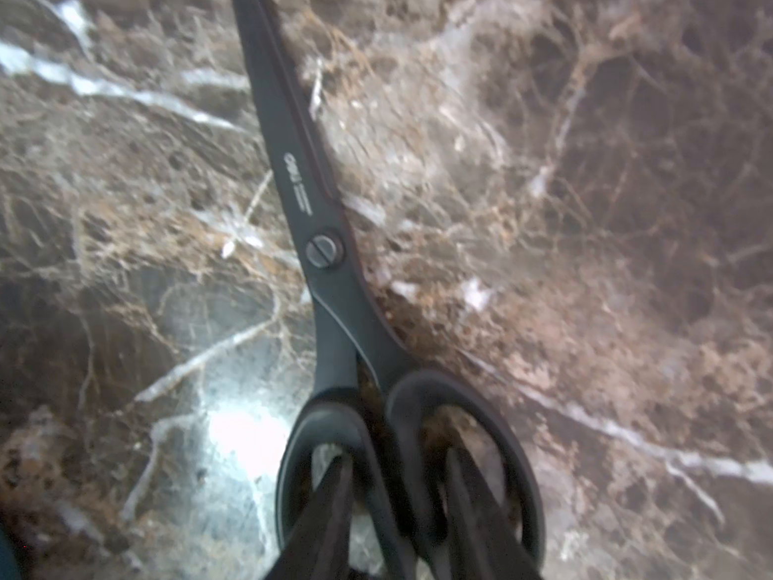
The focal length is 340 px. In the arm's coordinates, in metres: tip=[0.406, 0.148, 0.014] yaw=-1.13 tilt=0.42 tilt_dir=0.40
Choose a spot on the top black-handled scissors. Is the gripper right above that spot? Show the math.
Top black-handled scissors: pixel (401, 498)
Going straight down, the gripper lands at: (394, 473)
Offset right in the picture ≈ 0.002 m
Offset up in the picture ≈ -0.005 m
Picture right, in the arm's axes = (cos(yaw), sin(yaw)) = (cos(-1.13), sin(-1.13)) = (0.427, -0.904)
Picture up, in the arm's axes = (-sin(yaw), cos(yaw)) = (0.904, 0.427)
Move = offset right × picture right + offset up × picture up = 0.002 × (0.427, -0.904) + (-0.005) × (0.904, 0.427) = (-0.004, -0.004) m
New position = tip + move = (0.406, 0.148) + (-0.004, -0.004) = (0.402, 0.144) m
Length of the move = √((-0.004)² + (-0.004)²) = 0.006 m
Lined up (within 0.02 m)? 0.006 < 0.02, so yes
